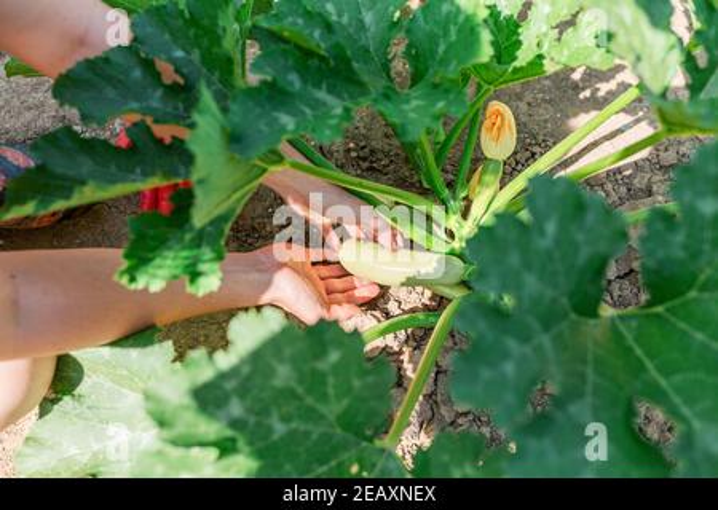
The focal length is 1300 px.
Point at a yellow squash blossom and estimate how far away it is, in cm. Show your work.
Position in the image: (498, 131)
Edge pixels: (498, 102), (498, 160)
Size in the image = 160 - 102 = 58 px
Physical size: about 7.3 cm
Depth = focal length * physical size / size in the image = 1300 * 7.3 / 58 = 163.6 cm
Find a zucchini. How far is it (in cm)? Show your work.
Position in the image: (401, 265)
Edge pixels: (339, 257), (465, 274)
Size in the image = sqrt((465 - 339)^2 + (274 - 257)^2) = 127 px
Physical size: about 15.6 cm
Depth = focal length * physical size / size in the image = 1300 * 15.6 / 127 = 159.7 cm
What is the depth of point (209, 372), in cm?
124.9
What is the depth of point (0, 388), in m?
1.603
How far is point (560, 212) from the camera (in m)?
1.188
